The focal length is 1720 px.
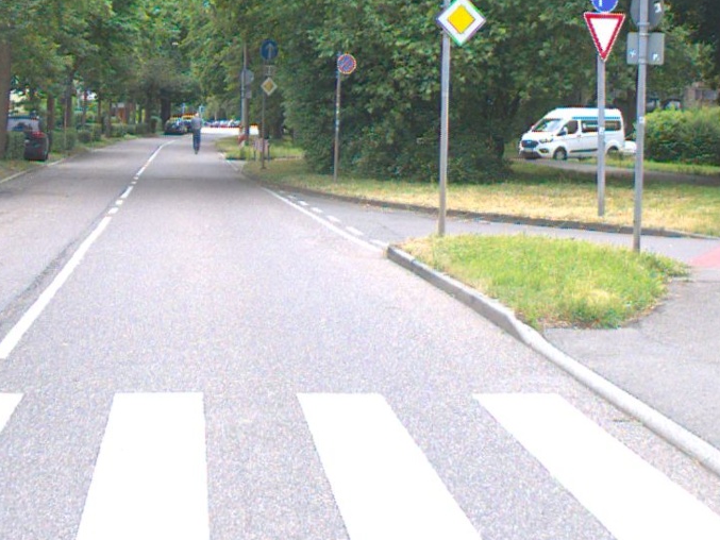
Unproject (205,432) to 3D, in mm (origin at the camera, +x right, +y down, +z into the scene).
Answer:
(-765, 759, 8542)

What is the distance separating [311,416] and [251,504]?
2007mm

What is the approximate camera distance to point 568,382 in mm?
10422

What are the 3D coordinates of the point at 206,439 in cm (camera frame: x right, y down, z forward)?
(-75, 78, 842)

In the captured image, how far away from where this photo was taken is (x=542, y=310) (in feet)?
41.9

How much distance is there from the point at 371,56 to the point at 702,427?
3277cm

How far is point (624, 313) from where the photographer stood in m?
12.8

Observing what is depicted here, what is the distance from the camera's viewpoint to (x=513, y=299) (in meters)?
13.5

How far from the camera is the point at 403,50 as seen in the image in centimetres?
3803

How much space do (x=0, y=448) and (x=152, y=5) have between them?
7150 centimetres

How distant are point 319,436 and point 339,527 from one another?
1.83 metres

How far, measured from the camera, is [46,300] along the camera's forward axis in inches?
579

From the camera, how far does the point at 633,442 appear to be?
853 centimetres

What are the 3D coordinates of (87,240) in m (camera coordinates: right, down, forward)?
(-3.43, -0.35, 21.57)

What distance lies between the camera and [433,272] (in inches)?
668

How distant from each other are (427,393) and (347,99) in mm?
34224

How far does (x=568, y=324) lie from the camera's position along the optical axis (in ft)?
41.2

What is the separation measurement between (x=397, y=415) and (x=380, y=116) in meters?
34.4
